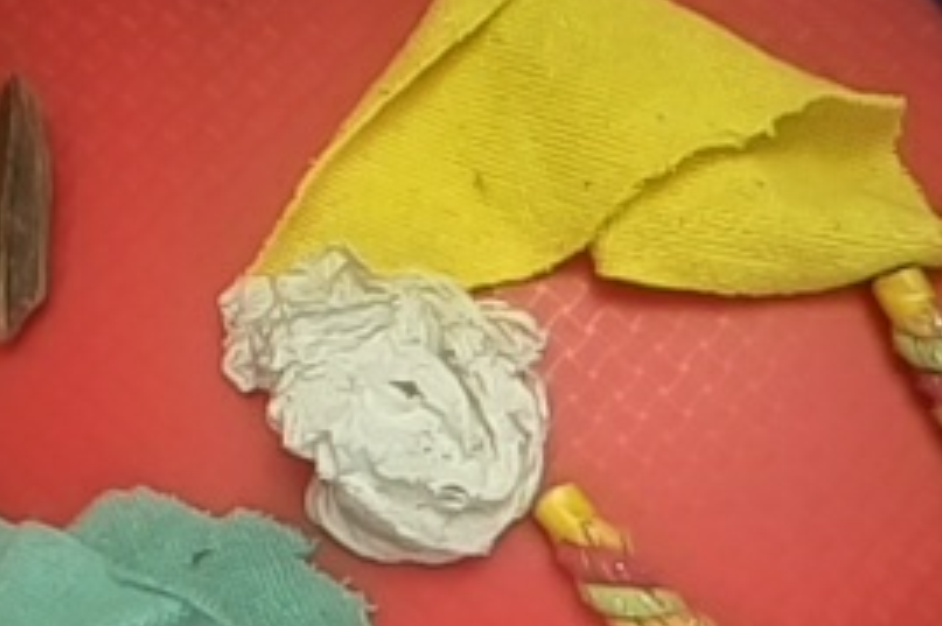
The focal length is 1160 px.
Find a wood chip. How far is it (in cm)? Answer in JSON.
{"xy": [8, 236], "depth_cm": 29.3}
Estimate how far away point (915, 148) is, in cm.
30.6
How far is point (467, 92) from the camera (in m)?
0.298
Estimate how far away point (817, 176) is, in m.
0.288
